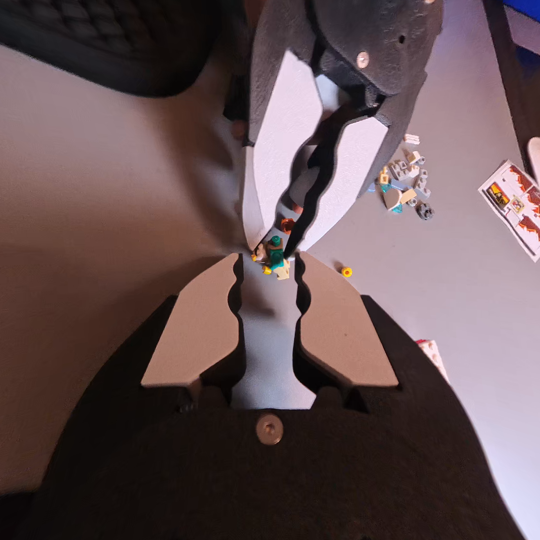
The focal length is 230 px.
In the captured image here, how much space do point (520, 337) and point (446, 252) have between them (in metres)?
0.106

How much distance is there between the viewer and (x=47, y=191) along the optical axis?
138mm

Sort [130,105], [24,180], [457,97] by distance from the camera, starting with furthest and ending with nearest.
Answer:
1. [457,97]
2. [130,105]
3. [24,180]

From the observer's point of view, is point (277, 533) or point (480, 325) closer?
point (277, 533)

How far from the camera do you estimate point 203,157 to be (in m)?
0.170

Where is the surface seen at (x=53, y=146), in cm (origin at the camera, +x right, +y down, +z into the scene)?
(-13.8, -7.9, 14.4)

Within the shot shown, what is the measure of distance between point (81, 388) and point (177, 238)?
0.098m

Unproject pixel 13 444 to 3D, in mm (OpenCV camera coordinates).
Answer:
(-124, 84, 109)

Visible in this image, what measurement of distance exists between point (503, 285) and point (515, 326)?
3.9 centimetres

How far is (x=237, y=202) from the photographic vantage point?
16.9 centimetres

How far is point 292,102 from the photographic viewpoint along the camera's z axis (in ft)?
0.347

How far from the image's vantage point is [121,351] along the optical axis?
2.78 inches

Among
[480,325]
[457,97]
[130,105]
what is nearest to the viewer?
[130,105]

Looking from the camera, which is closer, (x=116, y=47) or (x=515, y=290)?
(x=116, y=47)

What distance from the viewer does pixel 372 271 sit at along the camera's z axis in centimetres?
18.7

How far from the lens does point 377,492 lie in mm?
41

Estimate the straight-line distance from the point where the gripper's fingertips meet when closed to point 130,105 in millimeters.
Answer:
151

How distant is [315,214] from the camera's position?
0.133 m

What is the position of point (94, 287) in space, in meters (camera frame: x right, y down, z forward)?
(-0.103, 0.010, 0.133)

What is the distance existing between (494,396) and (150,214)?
0.306 meters

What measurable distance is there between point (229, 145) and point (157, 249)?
0.099 metres

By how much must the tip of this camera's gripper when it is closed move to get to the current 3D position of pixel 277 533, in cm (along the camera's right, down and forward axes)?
(0.2, 5.1, -10.7)

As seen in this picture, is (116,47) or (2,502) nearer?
(2,502)

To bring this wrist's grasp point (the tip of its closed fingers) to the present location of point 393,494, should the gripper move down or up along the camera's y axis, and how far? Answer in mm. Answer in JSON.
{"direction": "down", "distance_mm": 49}

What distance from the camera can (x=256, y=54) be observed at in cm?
9.4

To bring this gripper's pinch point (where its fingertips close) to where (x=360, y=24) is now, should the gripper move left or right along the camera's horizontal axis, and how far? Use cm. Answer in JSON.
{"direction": "right", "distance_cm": 4.0}

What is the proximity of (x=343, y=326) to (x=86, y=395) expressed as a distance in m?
0.078
